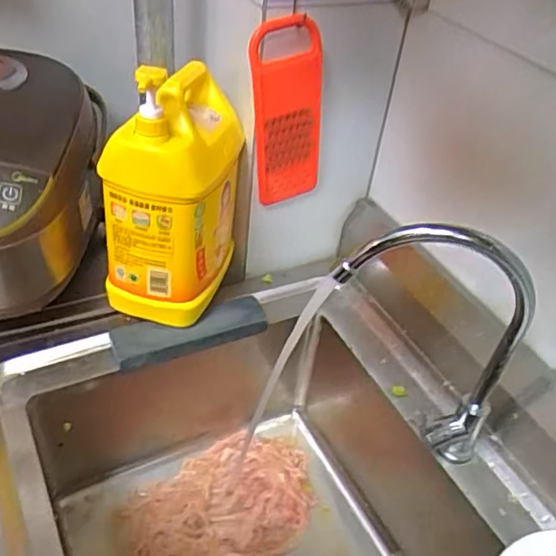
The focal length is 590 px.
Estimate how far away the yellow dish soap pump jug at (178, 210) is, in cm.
73.4
